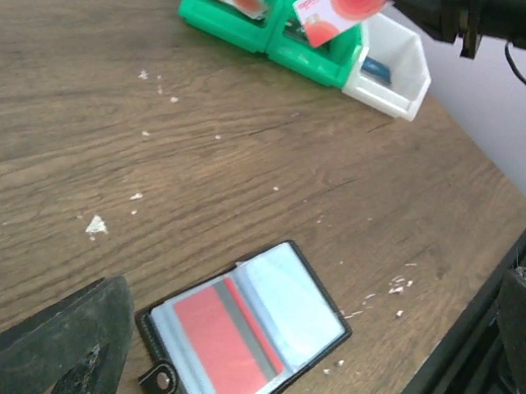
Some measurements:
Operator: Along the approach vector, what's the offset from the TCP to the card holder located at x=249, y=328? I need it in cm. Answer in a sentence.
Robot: Measured along the approach axis, the fingertips are short of the card holder by 15.4 cm.
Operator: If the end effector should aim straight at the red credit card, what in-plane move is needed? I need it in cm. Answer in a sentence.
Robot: The alignment correction needed for the red credit card in the gripper frame is 5.7 cm left and 19.1 cm down.
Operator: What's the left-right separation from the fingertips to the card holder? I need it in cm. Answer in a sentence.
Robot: With respect to the gripper tips, the lateral displacement of the card holder is 5.1 cm left.
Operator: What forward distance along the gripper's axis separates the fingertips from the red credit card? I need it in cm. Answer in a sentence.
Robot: The approach depth from the fingertips to the red credit card is about 13.2 cm.
